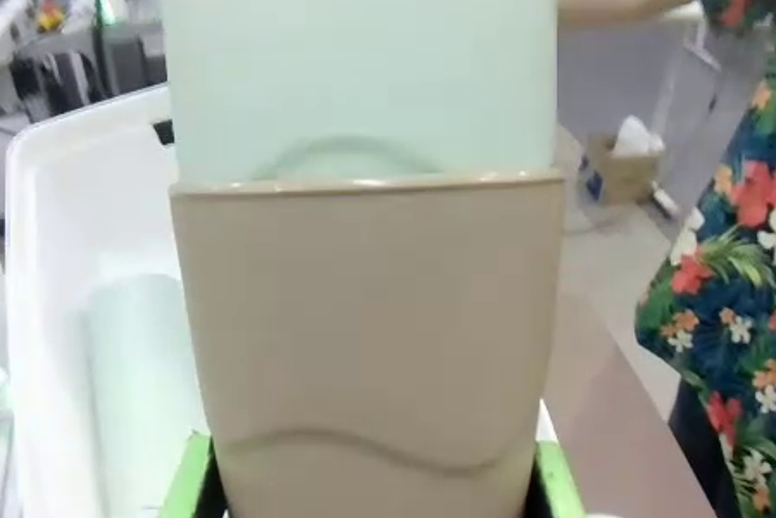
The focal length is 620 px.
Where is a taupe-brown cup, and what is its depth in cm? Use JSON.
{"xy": [373, 316], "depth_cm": 9.0}
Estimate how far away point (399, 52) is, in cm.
8.2
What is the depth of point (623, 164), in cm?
207.9
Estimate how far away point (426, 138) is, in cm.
8.6
